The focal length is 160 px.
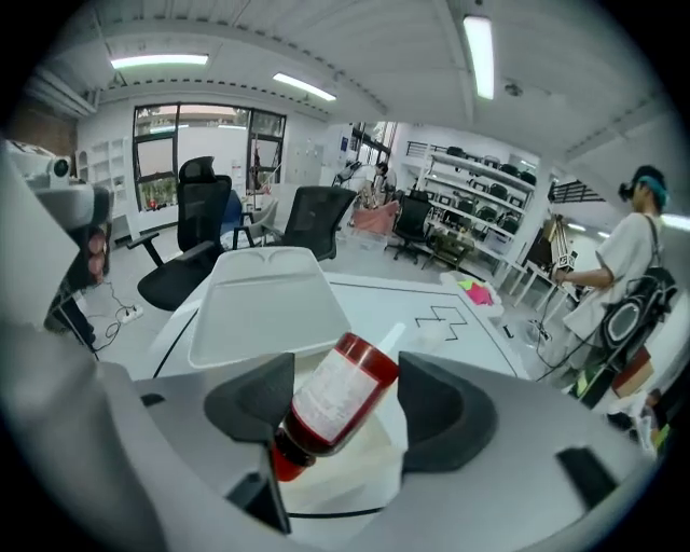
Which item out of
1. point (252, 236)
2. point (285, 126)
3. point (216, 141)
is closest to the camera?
point (252, 236)

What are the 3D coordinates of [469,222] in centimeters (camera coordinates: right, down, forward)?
(238.9, -95.4, 259.0)

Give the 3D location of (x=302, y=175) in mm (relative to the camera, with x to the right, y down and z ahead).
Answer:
(-1088, -2527, 3788)

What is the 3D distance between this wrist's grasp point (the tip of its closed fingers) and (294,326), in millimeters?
115

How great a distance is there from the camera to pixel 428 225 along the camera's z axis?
8.161ft

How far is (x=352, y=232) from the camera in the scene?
8.295ft

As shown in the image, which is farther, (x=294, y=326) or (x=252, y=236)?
(x=252, y=236)

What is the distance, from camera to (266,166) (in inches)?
144.23

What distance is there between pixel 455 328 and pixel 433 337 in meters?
0.121

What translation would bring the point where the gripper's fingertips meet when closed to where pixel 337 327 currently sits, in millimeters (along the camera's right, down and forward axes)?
(-2, 20, 104)

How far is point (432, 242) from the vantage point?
8.838ft

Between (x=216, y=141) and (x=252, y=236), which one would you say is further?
(x=216, y=141)

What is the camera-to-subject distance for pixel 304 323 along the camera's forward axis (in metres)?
0.209

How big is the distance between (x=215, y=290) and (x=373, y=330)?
0.291m

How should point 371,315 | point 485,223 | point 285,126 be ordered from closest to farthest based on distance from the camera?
point 371,315, point 485,223, point 285,126

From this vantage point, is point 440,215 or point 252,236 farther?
point 440,215

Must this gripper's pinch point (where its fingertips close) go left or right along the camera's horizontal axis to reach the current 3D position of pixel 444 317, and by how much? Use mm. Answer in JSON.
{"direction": "right", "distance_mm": 266}

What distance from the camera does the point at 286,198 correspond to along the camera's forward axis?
176.6 centimetres

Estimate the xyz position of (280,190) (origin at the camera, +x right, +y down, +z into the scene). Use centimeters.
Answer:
(-73.4, -95.1, 169.5)

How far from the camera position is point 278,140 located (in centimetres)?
343.9

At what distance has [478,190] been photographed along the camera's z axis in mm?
2053

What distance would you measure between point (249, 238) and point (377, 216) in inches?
76.70

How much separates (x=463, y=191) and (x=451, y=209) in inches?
19.99

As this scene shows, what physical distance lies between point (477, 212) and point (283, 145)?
4659 mm

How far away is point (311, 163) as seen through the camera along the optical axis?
12.248ft

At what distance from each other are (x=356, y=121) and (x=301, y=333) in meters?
4.655

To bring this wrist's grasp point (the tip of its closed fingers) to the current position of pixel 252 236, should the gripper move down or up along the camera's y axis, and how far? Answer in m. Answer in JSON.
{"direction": "up", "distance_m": 0.338}
